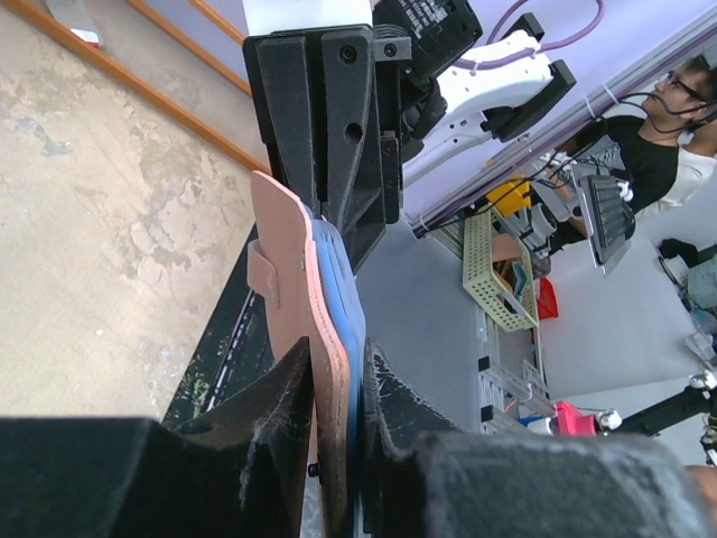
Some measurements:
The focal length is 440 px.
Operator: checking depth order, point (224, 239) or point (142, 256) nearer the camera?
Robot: Point (142, 256)
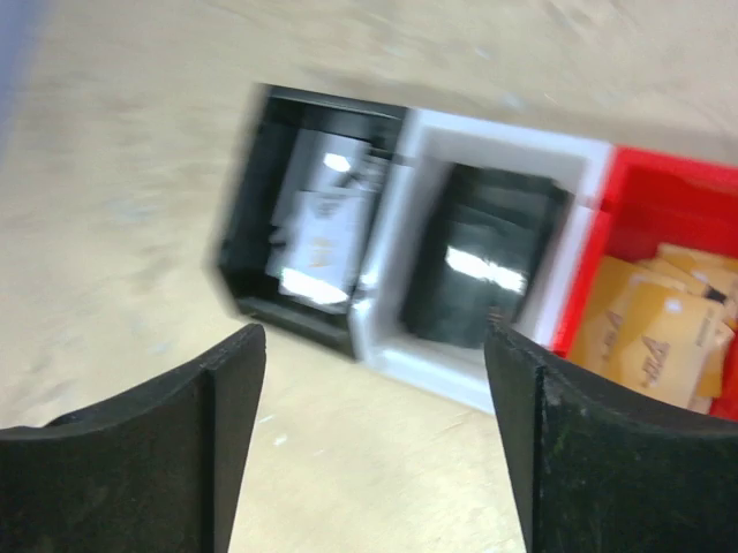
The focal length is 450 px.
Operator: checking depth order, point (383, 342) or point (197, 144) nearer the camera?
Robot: Point (383, 342)
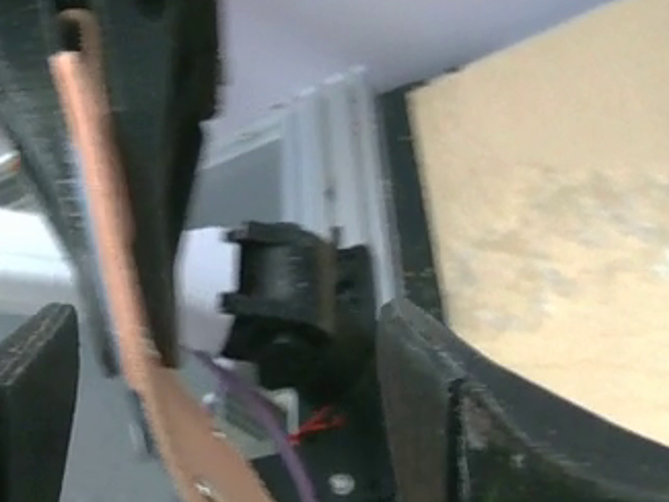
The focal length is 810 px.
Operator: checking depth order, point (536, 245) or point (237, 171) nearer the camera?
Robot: Point (536, 245)
